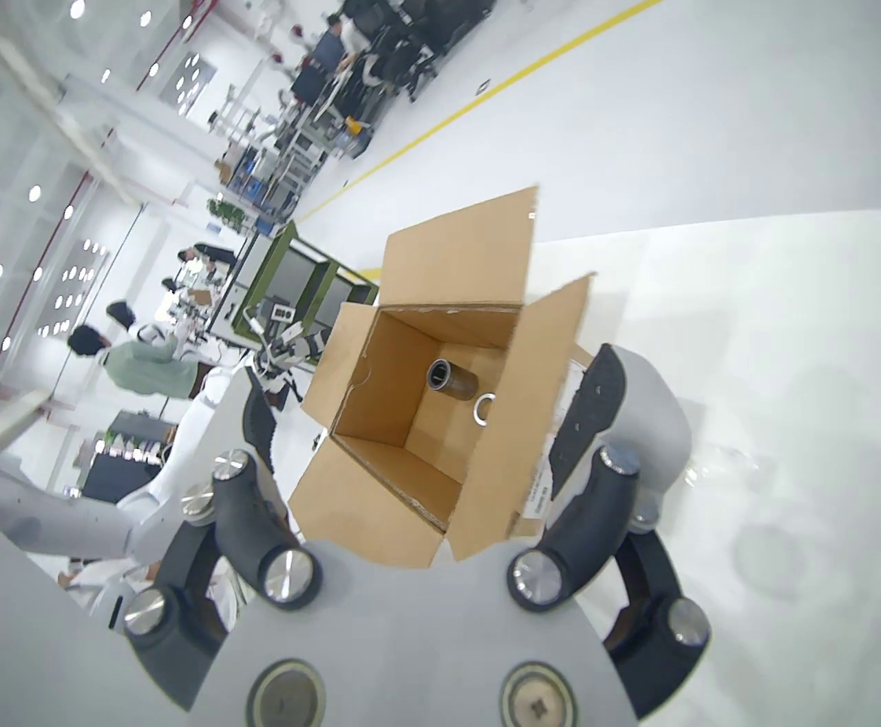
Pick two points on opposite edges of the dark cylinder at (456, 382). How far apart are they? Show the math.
Actual size: about 8.7 cm
Endpoints: (428, 369), (476, 392)
Size in pixels = sqrt((476 - 428)^2 + (392 - 369)^2) = 53 px
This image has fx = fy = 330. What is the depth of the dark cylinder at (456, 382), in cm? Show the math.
Depth = focal length * actual size / size in pixels = 330 * 8.7 / 53 = 54.2 cm
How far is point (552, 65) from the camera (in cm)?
179.5
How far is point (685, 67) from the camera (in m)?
1.156
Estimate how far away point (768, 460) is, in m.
0.261
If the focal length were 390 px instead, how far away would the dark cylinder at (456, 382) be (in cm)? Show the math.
Depth = focal length * actual size / size in pixels = 390 * 8.7 / 53 = 64.0 cm
